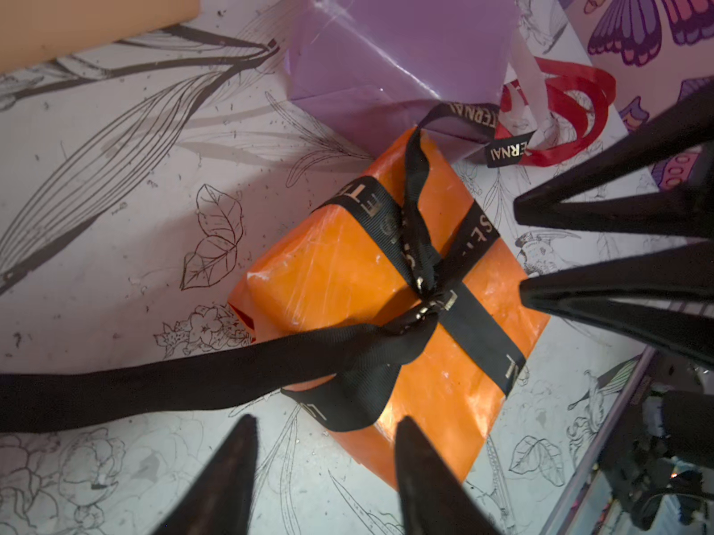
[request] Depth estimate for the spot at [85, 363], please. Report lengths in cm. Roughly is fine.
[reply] 15 cm
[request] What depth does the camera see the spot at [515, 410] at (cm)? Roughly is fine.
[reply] 28 cm
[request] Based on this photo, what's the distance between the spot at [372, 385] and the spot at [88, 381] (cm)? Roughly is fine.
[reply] 15 cm
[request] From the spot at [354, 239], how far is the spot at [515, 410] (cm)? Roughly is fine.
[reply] 23 cm
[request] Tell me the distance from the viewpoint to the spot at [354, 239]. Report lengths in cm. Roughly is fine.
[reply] 14 cm
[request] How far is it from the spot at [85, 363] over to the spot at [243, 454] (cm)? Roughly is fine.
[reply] 14 cm
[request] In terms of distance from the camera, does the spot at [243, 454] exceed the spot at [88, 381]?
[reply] no
